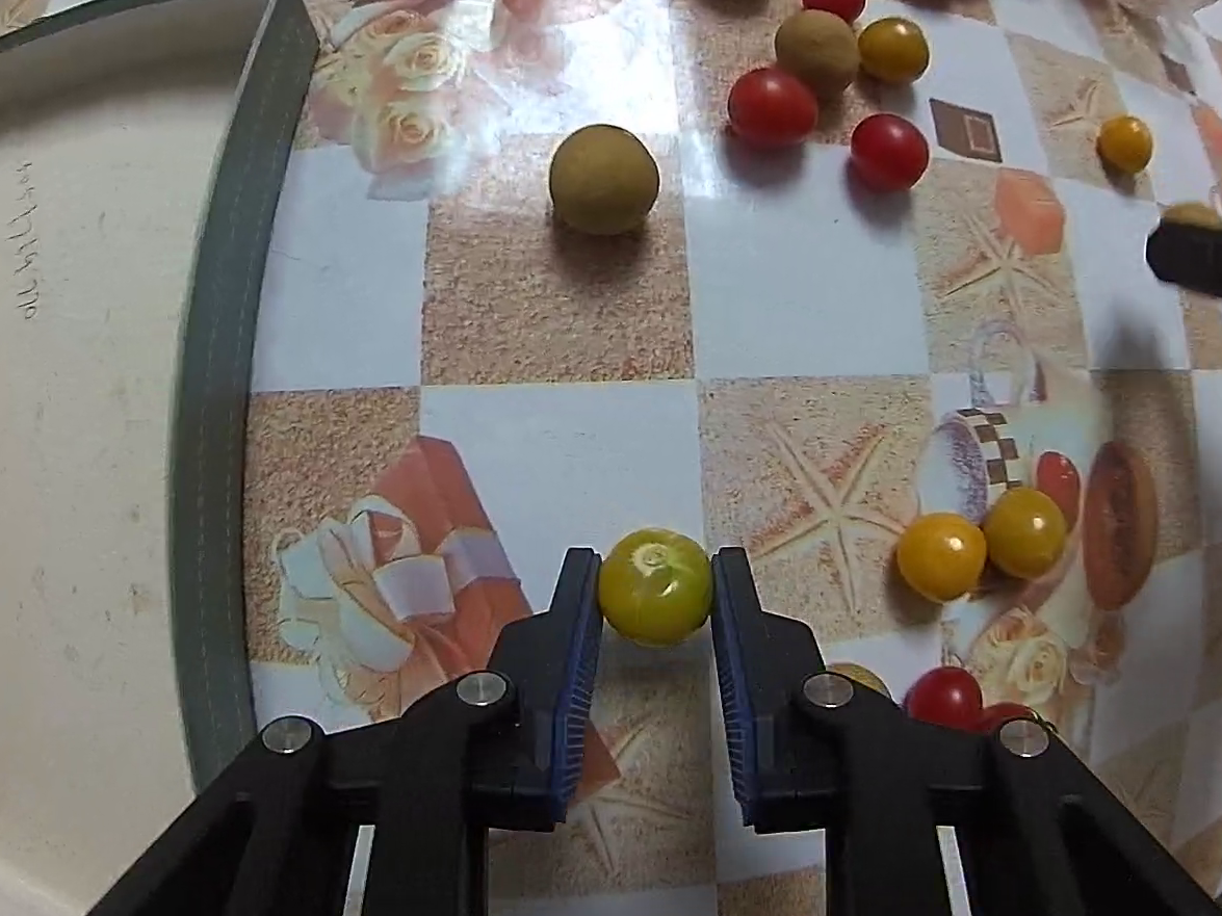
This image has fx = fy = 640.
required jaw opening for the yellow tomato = 2.1 centimeters
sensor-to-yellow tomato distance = 11.0 centimeters
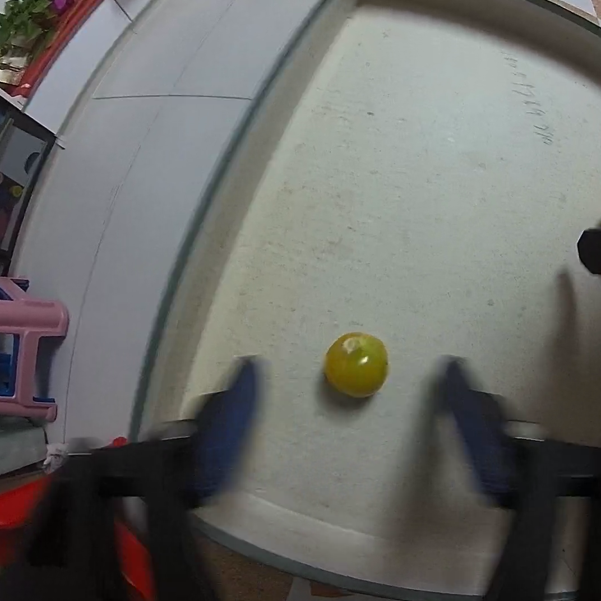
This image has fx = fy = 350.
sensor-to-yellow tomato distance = 11.0 centimeters
